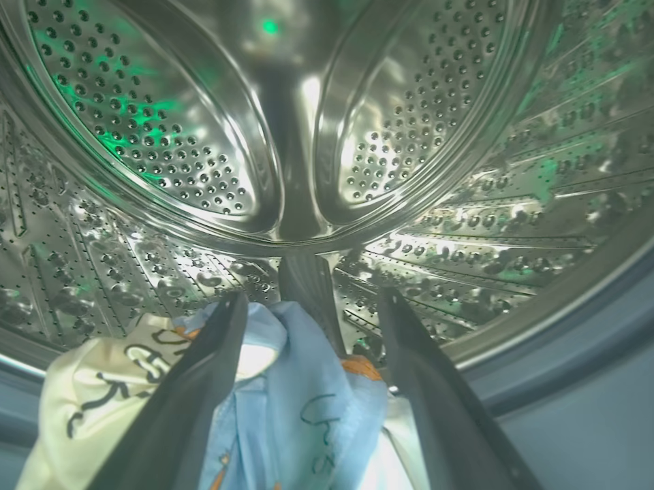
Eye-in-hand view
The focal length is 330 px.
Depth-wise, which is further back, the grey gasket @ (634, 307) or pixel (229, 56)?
Pixel (229, 56).
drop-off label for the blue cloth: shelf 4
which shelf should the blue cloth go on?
shelf 4
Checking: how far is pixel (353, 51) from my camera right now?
~32.4 centimeters.
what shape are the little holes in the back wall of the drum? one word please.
round
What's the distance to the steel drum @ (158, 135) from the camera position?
~35.3 centimeters.
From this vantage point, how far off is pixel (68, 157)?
~32.7 centimeters.
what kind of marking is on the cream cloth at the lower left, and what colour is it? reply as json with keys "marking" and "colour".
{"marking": "handwriting-like lettering", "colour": "black"}
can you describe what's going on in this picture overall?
the camera is looking into a shiny metal drum, like the inside of a washing machine or dryer, with small holes and bumps all over it. two dark gripper fingers reach in from the bottom, near some light blue and cream fabric with dark markings. there are green reflections on the metal.
